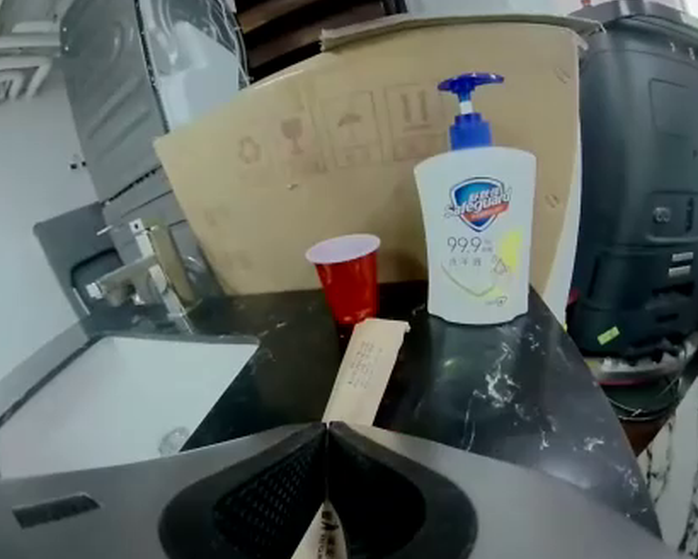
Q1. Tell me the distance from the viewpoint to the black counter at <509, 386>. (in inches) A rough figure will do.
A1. Around 6 inches

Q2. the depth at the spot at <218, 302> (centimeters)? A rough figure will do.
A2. Around 39 centimeters

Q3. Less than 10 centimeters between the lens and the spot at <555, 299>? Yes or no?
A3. No

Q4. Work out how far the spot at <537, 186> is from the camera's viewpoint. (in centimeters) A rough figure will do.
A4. Around 22 centimeters

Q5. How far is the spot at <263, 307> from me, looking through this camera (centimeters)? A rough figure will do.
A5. Around 34 centimeters

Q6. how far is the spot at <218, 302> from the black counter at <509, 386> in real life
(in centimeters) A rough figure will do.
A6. Around 40 centimeters

